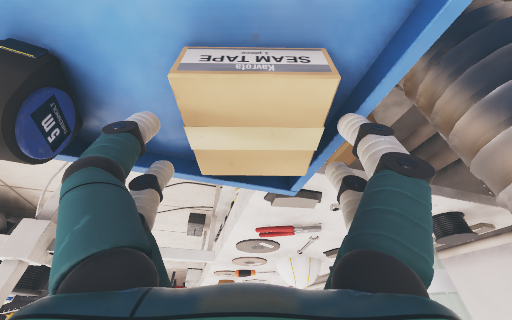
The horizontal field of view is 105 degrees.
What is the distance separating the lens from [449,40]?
37.3 cm

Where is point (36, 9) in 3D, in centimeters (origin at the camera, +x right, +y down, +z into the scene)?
(-13.4, -9.2, 12.0)

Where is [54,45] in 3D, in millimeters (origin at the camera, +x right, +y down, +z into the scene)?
(-139, -79, 136)

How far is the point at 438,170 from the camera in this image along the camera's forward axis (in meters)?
0.80

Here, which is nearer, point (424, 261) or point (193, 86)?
point (424, 261)

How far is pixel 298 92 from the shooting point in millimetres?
119

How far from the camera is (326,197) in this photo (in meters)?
0.40

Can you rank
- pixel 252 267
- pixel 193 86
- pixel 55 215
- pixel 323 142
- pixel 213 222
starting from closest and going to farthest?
pixel 193 86 < pixel 323 142 < pixel 55 215 < pixel 252 267 < pixel 213 222

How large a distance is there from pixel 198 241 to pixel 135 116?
3663 millimetres

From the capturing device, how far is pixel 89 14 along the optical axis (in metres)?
0.12

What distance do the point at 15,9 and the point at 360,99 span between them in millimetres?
233

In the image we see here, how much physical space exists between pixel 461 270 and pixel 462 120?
26.27 inches

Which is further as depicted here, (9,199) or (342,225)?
(9,199)

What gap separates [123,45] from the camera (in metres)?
0.14

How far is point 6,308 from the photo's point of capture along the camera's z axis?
252.7 centimetres

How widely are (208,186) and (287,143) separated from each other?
1.92 metres

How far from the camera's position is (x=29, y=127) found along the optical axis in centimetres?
12.6

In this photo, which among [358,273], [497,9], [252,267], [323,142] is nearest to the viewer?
[358,273]

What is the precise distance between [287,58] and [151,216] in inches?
4.83

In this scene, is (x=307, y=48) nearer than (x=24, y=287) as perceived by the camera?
Yes

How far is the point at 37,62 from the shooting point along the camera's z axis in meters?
0.13

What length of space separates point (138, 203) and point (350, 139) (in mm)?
123

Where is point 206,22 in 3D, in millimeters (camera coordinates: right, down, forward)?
(-32, -88, 125)
